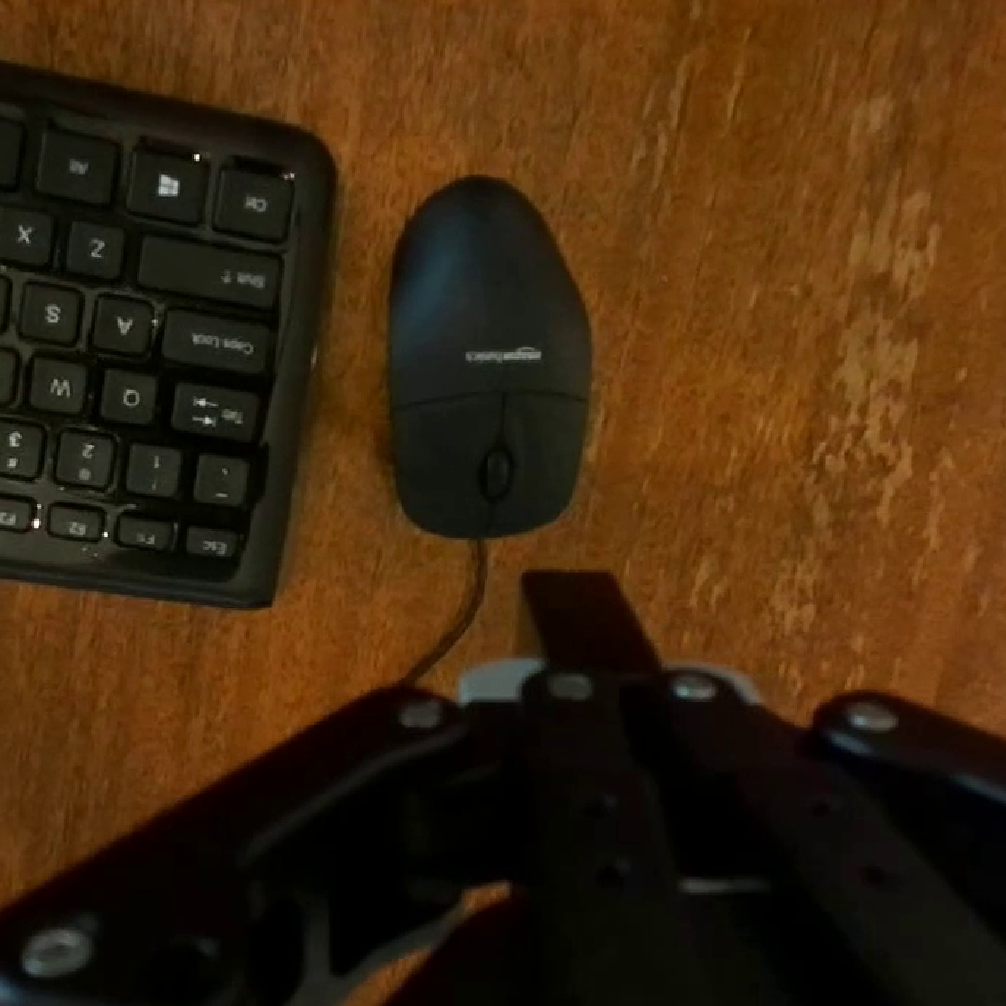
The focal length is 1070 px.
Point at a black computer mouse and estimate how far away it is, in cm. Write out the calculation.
Location: (487, 331)
Edges: (489, 179), (489, 537)
Size in the image = 537 - 179 = 358 px
Physical size ≈ 10.6 cm
Distance = focal length * physical size / size in the image = 1070 * 10.6 / 358 = 31.7 cm
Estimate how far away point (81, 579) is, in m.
0.30
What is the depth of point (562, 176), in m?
0.32
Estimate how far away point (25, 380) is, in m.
0.29
